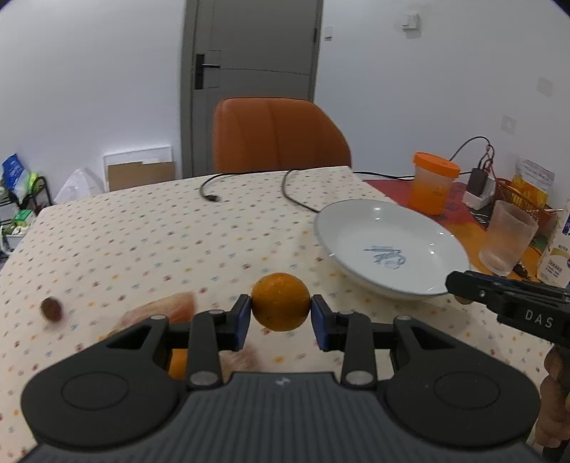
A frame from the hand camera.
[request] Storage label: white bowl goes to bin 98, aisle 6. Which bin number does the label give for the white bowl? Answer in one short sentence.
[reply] The white bowl goes to bin 98.
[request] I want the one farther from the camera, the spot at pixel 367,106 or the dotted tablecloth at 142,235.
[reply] The spot at pixel 367,106
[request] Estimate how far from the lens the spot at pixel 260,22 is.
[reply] Roughly 125.5 cm
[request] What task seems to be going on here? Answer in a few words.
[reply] Picking up a round orange object.
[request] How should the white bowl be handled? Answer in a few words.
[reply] Grip the rim and keep it level.
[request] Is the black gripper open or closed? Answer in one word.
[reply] Open
